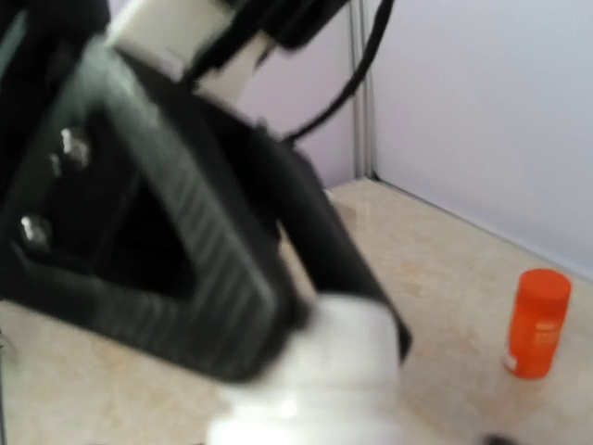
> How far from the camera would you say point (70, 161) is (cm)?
About 9.4 centimetres.
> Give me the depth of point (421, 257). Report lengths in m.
About 0.669 metres.
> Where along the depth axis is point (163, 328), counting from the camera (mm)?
About 70 millimetres.
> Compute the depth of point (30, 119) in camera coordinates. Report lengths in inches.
About 4.3 inches.
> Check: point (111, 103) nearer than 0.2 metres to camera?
Yes.
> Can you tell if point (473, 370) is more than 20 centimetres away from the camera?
Yes.
